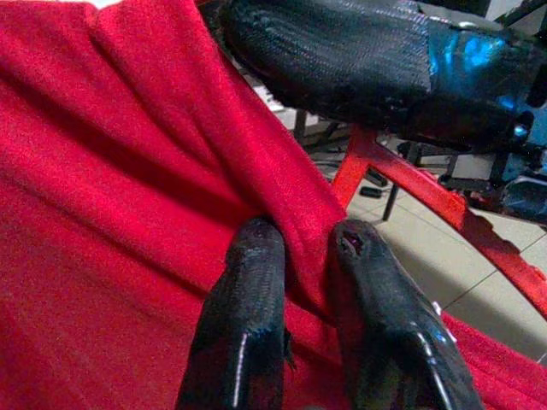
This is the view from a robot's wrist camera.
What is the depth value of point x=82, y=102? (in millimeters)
98 mm
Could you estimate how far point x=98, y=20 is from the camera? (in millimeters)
93 mm
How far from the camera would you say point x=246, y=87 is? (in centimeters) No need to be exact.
9 cm
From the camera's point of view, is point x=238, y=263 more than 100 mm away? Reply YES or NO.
NO
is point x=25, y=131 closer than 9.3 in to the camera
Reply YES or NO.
YES
